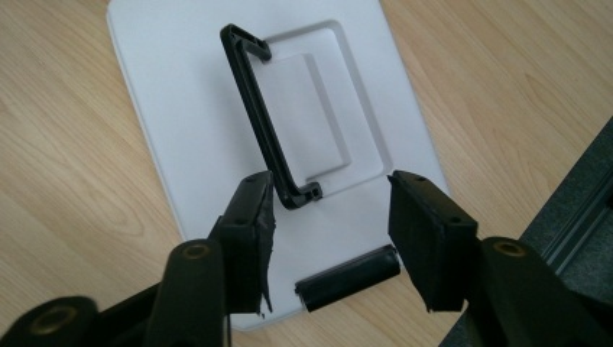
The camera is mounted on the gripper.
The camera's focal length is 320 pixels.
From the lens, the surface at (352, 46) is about 23.4 cm away.
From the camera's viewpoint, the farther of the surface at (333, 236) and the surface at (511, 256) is the surface at (333, 236).
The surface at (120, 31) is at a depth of 21.6 cm.
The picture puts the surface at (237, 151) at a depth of 22.2 cm.
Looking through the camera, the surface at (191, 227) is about 21.4 cm away.
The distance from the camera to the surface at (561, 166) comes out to 25.6 cm.
